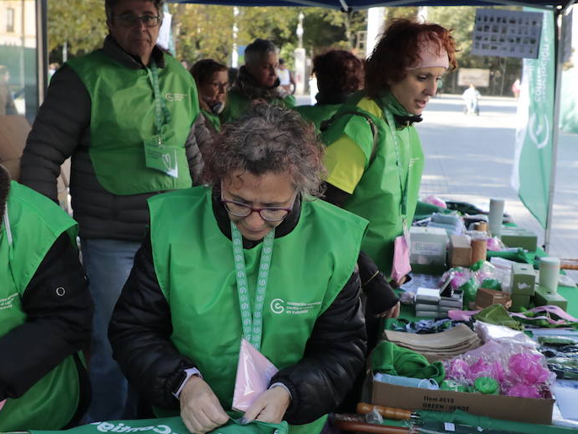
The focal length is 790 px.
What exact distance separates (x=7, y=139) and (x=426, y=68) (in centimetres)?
309

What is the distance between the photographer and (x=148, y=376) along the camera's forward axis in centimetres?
207

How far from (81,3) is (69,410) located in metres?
11.9

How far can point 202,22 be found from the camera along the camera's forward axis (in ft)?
59.7

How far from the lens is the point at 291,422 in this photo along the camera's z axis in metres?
2.07

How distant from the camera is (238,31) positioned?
21790 millimetres

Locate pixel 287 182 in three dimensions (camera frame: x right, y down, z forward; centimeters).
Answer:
(0, -9, 200)

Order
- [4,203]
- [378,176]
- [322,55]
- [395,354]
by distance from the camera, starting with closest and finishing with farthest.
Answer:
1. [4,203]
2. [395,354]
3. [378,176]
4. [322,55]

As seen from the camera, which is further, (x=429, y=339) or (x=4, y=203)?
(x=429, y=339)

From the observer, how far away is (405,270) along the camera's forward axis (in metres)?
3.34

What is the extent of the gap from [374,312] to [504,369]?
56 cm

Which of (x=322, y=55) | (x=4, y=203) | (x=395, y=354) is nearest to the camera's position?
(x=4, y=203)

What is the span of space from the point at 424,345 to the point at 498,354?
1.02 ft

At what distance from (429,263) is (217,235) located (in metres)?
2.11

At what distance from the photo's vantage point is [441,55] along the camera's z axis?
3.35 metres

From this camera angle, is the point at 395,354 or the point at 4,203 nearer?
the point at 4,203

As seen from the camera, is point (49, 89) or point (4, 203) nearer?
point (4, 203)

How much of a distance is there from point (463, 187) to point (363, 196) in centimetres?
960

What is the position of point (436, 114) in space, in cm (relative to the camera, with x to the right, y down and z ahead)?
(606, -419, 3251)

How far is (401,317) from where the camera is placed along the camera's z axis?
3300 millimetres

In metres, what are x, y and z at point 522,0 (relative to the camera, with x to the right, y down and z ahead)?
(1.72, -1.59, 5.85)

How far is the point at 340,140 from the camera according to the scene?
3136 mm

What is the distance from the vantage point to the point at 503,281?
3660 millimetres
